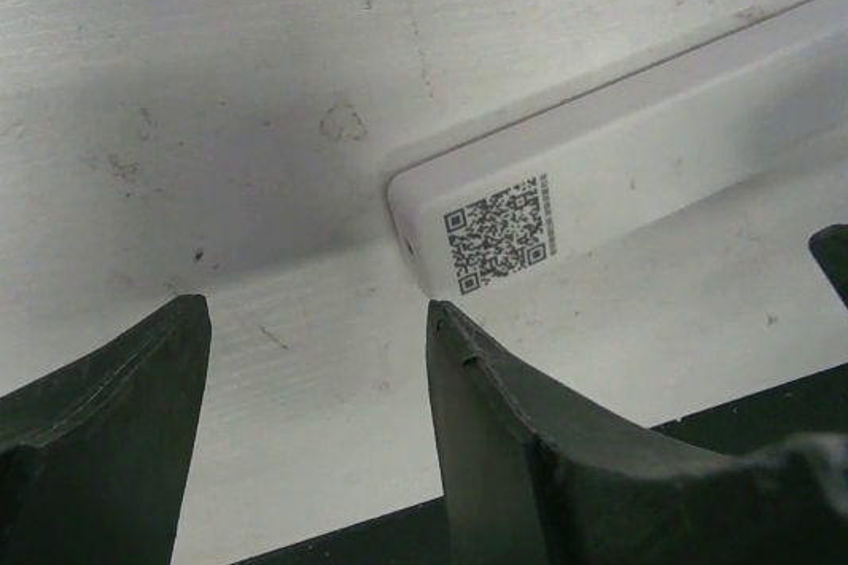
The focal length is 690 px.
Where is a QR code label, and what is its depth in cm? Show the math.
Pixel: (500, 229)
Edge pixels: (451, 256), (551, 213)
Apparent span = sqrt((551 - 451)**2 + (256 - 213)**2) = 109 px
Actual span ~ 2.8 cm
Depth = focal length * actual span / apparent span = 690 * 2.8 / 109 = 17.7 cm
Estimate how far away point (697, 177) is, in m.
0.18
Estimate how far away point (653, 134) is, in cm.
17.4
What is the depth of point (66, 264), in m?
0.16
